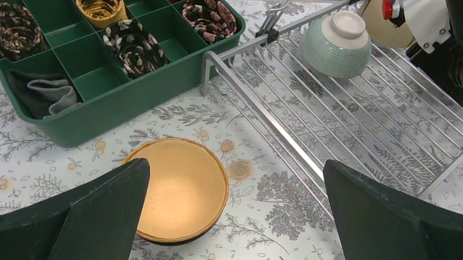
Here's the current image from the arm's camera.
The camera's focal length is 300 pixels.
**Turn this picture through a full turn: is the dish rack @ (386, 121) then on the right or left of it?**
Right.

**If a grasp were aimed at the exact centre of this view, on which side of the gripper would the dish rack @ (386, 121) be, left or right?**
Right.

